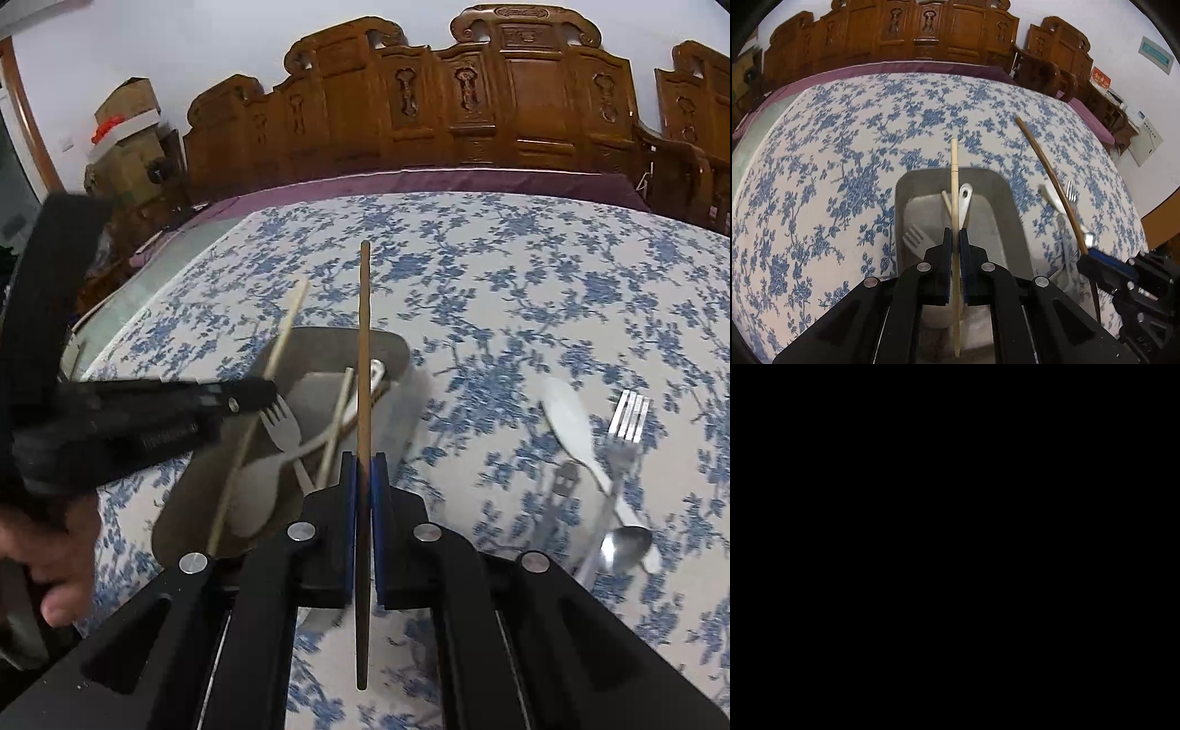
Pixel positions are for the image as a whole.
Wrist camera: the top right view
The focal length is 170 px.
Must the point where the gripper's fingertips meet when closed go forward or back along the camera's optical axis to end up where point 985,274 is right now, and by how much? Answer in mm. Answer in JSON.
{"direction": "back", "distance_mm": 56}

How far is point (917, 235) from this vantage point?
0.598ft

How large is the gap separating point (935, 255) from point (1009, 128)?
1.084ft

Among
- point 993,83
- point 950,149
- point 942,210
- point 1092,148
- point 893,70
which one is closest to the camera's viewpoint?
point 942,210

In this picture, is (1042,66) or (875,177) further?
(1042,66)

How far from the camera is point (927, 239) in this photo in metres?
0.186

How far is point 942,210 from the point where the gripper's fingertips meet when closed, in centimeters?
8.5

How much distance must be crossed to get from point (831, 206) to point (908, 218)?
11.2 centimetres

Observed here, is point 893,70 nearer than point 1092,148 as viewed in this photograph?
No

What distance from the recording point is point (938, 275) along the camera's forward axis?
77mm

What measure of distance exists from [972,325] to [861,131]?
1.131 feet

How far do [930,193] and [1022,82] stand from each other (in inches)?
37.00

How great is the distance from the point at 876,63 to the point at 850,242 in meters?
1.080

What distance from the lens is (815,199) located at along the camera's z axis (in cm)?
18.6

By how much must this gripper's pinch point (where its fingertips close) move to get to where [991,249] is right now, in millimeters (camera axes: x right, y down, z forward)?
(43, 37, 66)

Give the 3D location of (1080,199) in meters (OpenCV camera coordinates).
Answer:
(0.243, 0.019, 0.271)

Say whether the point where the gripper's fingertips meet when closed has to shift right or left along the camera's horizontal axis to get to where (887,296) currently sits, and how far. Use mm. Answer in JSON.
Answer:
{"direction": "left", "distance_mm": 31}

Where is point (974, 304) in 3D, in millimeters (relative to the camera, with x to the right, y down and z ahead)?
(9, 52, 66)

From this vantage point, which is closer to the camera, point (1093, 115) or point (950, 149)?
point (950, 149)

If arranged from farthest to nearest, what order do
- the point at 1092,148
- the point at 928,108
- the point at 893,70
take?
the point at 893,70, the point at 1092,148, the point at 928,108

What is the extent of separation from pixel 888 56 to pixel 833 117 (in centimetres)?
88.4

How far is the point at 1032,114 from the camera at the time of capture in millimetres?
410

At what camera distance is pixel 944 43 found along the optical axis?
2.608ft

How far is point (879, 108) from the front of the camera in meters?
0.316

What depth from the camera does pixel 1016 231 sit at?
0.172 m

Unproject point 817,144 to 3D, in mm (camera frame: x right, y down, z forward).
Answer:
(-259, -86, 238)

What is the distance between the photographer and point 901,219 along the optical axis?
17.9 cm
